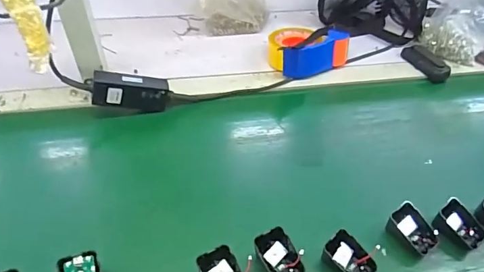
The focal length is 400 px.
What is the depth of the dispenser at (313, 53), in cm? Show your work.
Opposite edges: (268, 53), (347, 54)
Physical size ≈ 16.0 cm
Size in the image = √((347 - 268)² + (54 - 53)²) = 79 px
Distance from the camera = focal length × physical size / size in the image = 400 × 16.0 / 79 = 81.0 cm
